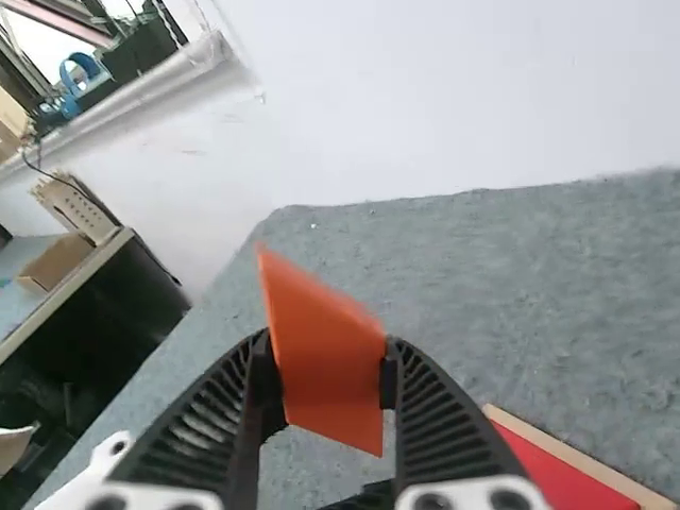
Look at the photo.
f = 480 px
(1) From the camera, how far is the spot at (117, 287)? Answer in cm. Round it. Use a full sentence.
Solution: The spot at (117, 287) lies at roughly 120 centimeters from the camera.
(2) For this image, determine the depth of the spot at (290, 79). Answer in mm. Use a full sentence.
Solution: The camera sees the spot at (290, 79) at a depth of 545 millimeters.
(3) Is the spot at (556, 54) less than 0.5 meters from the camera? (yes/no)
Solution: Yes
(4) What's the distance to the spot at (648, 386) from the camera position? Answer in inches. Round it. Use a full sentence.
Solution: In this image, the depth of the spot at (648, 386) is roughly 12 inches.
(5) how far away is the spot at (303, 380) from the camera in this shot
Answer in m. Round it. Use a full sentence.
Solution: The camera is separated from the spot at (303, 380) by 0.12 meters.
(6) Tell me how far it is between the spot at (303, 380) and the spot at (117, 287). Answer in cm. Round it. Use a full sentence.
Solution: The segment joining the spot at (303, 380) and the spot at (117, 287) has a length of 123 centimeters.
